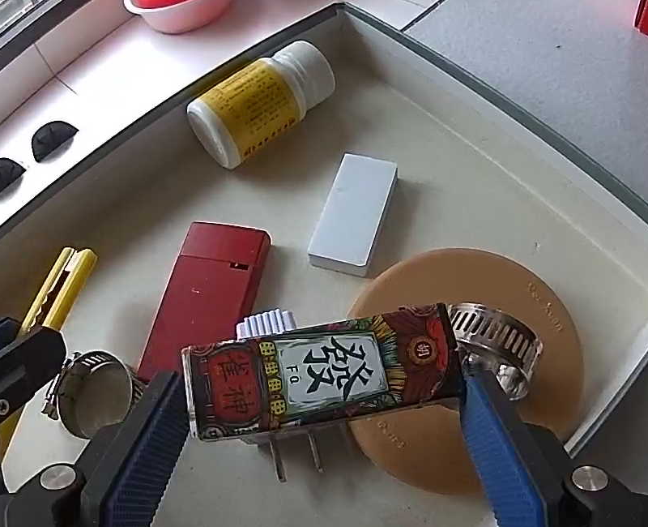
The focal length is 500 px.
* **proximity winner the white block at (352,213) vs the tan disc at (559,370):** The tan disc
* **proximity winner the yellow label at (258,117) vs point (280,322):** Point (280,322)
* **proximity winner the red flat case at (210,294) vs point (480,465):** Point (480,465)
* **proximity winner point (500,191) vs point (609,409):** Point (609,409)
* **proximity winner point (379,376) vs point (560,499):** Point (560,499)
